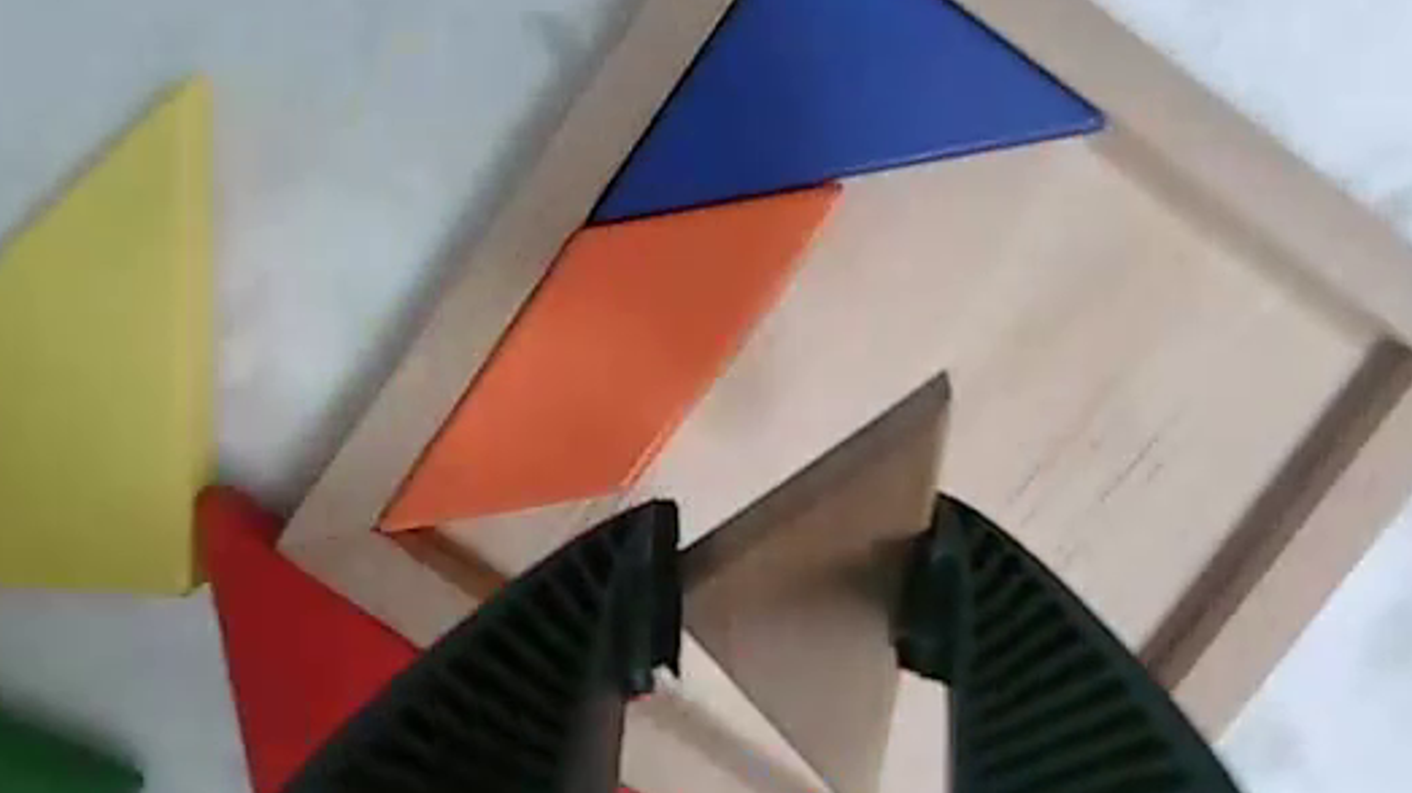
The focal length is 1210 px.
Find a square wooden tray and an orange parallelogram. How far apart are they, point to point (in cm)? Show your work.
Square wooden tray: at (1318, 411), depth ≈ 17.2 cm
Orange parallelogram: at (619, 360), depth ≈ 16.3 cm
Offset in the image plane ≈ 9.7 cm
Depth offset = 17.2 - 16.3 = 0.9 cm
Distance = sqrt(offset in the image plane^2 + depth offset^2) = sqrt(9.7^2 + 0.9^2) = 9.7 cm
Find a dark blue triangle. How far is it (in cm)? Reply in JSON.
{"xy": [838, 71], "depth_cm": 15.9}
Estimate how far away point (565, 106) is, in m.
0.160
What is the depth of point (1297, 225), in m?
0.165
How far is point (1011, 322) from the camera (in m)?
0.167
